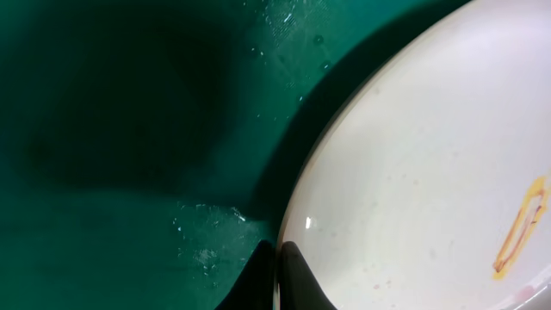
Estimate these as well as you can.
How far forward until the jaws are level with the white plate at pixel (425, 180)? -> 2.6 centimetres
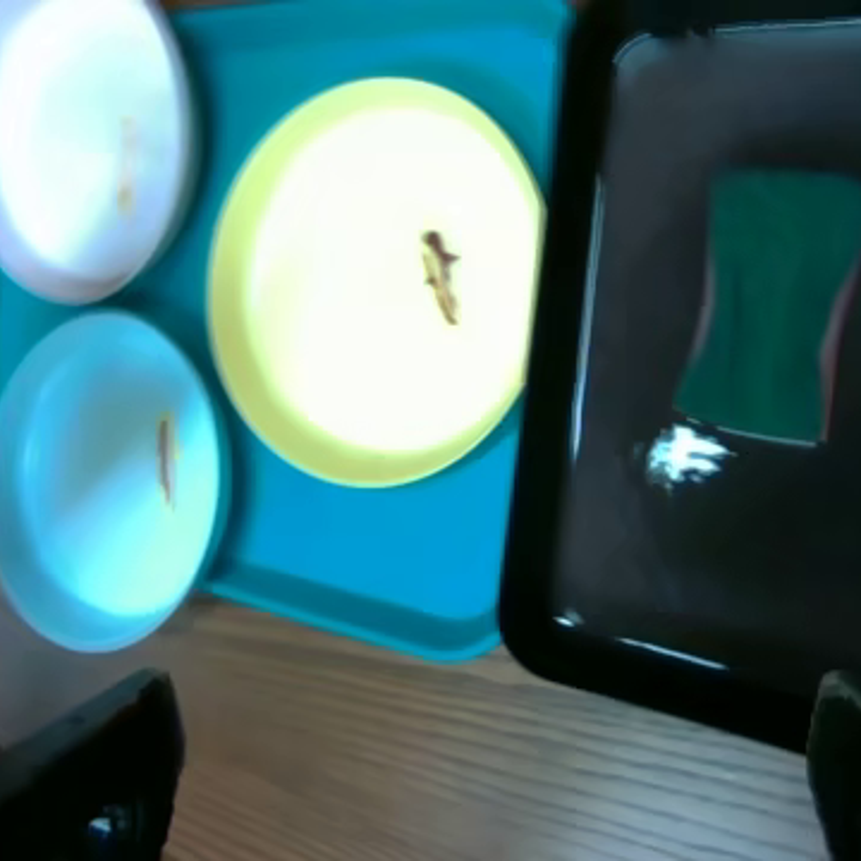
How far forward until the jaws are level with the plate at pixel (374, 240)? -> 30.3 centimetres
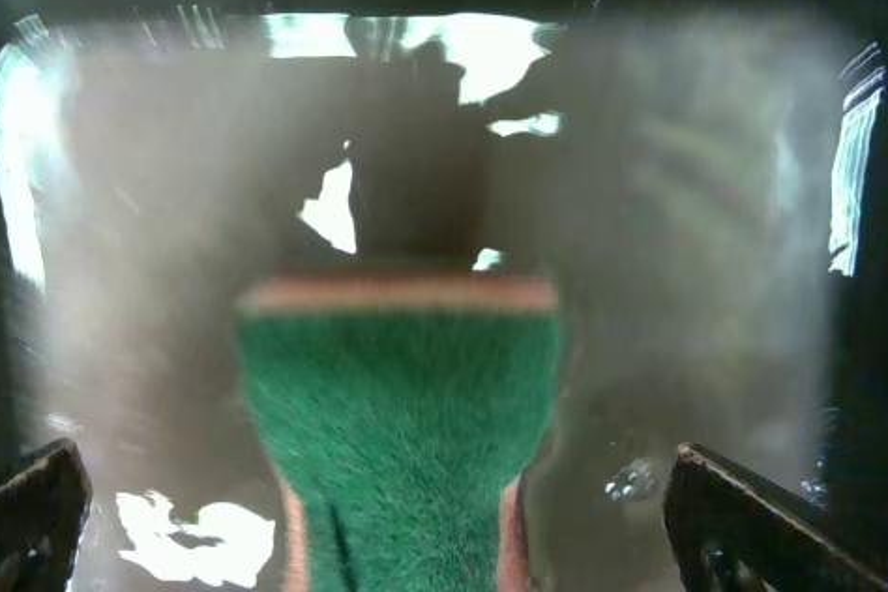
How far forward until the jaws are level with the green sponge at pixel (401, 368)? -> 1.1 centimetres
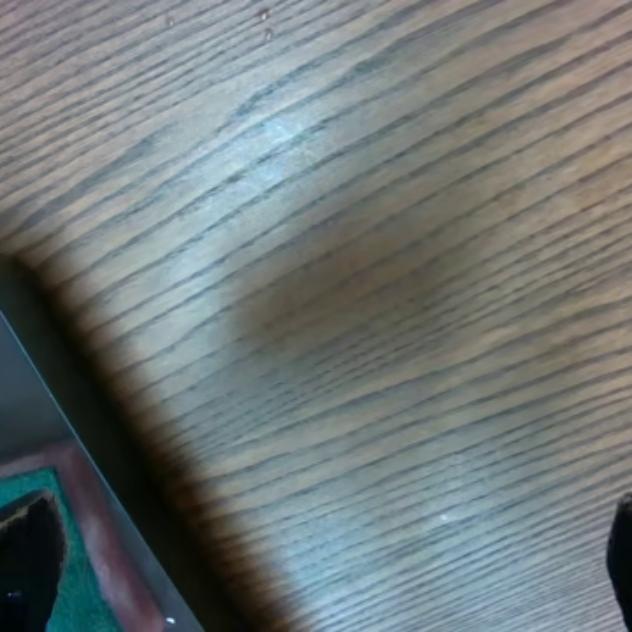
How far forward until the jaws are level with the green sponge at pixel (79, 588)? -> 8.2 centimetres
